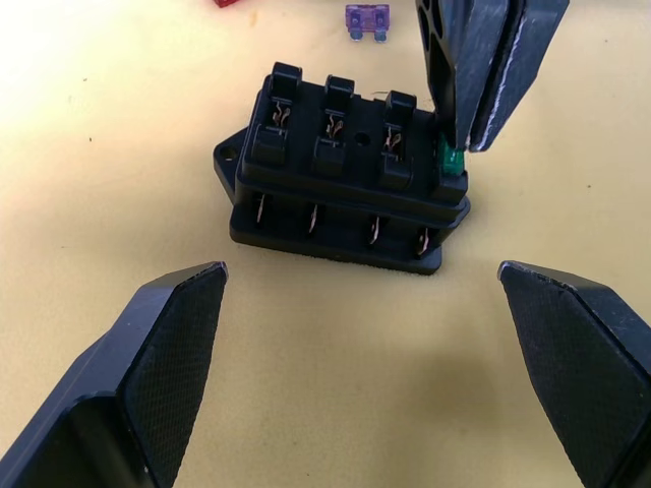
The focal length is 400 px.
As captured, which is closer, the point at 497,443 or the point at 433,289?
the point at 497,443

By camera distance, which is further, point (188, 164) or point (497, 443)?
point (188, 164)

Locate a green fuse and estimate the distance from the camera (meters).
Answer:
[450,160], 0.097 meters

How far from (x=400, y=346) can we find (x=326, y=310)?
0.85 inches

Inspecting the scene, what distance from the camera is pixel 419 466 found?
0.295 ft

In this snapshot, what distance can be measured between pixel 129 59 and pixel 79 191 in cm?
6.2

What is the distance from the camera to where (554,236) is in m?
0.119

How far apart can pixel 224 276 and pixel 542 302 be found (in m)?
0.075

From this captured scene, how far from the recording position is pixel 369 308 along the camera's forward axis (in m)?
0.109

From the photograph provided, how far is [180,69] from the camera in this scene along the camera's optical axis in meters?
0.151

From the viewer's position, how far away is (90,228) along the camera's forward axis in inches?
4.62

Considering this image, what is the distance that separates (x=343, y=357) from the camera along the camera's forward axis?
4.02 inches

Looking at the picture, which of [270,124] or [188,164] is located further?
[188,164]

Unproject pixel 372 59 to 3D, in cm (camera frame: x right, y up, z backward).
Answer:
(1.8, 7.1, -15.5)

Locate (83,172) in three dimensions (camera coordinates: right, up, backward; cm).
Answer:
(-7.8, 2.2, -12.7)

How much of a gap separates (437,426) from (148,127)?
0.420 ft

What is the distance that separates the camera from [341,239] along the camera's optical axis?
112 millimetres

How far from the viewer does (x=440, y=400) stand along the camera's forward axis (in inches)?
3.82
